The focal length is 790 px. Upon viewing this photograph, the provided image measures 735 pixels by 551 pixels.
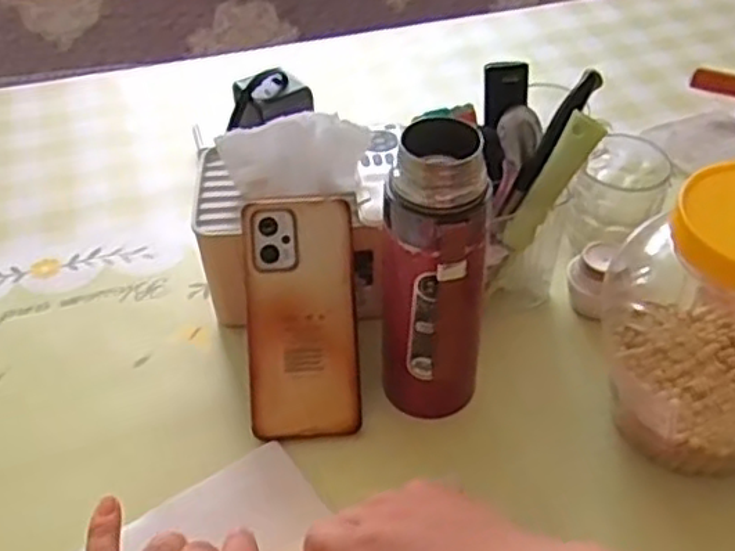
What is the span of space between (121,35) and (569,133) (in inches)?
37.87

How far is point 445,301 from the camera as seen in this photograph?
47.7 cm

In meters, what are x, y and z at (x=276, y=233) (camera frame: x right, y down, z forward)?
(-0.063, -0.029, 0.551)

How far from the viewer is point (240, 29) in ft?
4.45

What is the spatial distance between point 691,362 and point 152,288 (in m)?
0.42

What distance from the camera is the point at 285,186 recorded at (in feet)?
1.97

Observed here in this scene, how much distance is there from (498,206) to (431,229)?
0.18 meters

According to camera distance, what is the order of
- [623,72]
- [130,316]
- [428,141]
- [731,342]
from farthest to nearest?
[623,72], [130,316], [731,342], [428,141]

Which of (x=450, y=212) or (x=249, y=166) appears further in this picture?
(x=249, y=166)

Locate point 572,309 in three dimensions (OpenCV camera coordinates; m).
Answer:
(0.166, 0.027, 0.637)

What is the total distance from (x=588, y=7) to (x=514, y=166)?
494 millimetres

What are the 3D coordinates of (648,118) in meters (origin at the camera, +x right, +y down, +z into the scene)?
(0.299, -0.167, 0.835)

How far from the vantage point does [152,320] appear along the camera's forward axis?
0.64m

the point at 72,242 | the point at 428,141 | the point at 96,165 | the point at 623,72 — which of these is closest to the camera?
the point at 428,141

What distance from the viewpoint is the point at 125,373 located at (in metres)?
0.61

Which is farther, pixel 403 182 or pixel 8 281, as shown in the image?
pixel 8 281

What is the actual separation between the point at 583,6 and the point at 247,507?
2.518 feet

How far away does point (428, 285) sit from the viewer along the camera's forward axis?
0.47m

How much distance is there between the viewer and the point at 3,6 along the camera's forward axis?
49.20 inches

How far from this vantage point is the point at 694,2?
100.3 cm

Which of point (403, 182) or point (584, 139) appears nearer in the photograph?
point (403, 182)

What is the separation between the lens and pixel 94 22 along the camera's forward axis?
1.29m

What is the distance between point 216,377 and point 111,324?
10.0 cm
